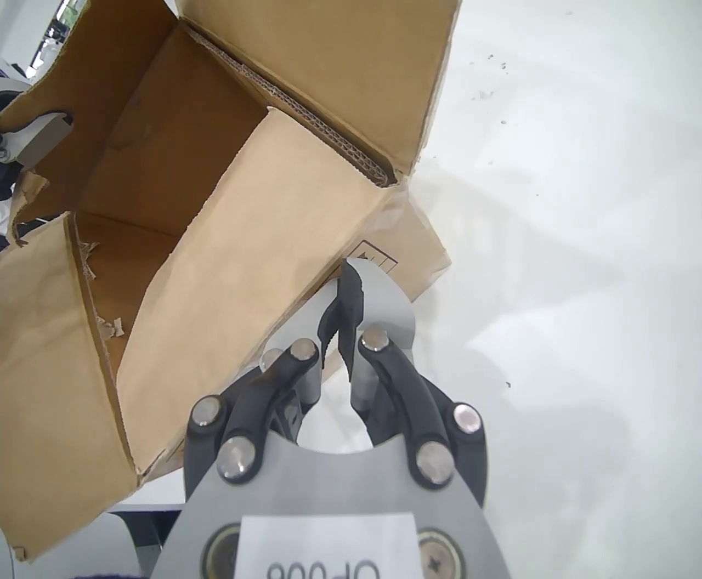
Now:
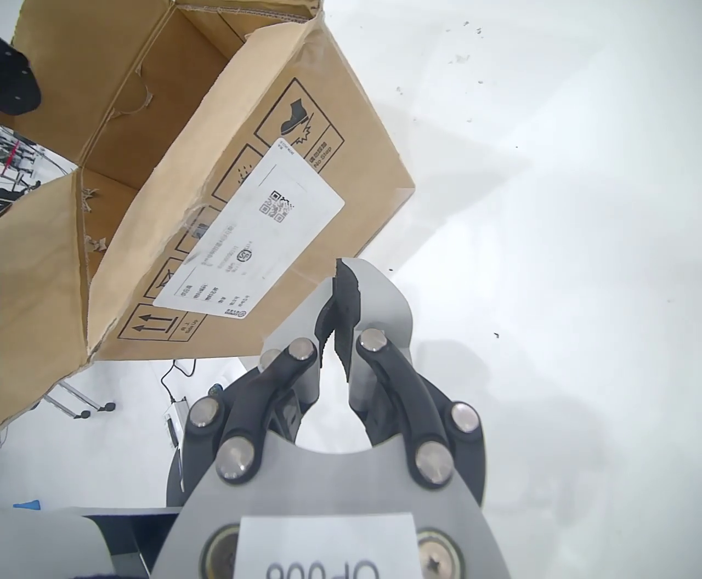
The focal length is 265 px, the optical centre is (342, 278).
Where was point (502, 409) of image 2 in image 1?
[510, 457]
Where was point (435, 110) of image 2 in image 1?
[456, 149]
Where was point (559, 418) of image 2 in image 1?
[563, 471]
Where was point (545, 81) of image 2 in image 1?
[571, 126]
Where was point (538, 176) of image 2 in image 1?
[558, 227]
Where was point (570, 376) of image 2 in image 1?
[577, 433]
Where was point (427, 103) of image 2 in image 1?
[448, 140]
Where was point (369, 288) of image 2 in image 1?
moved
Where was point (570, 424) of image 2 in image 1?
[573, 477]
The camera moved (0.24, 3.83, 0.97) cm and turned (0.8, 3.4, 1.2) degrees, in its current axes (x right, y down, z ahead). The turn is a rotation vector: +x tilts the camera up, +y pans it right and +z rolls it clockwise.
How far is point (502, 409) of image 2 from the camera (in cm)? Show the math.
Same point in image 1: (510, 457)
Lens distortion: too large to triangulate
Depth ≈ 17.5 cm
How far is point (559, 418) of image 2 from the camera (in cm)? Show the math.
Same point in image 1: (563, 471)
Lens distortion: too large to triangulate
Depth ≈ 15.6 cm
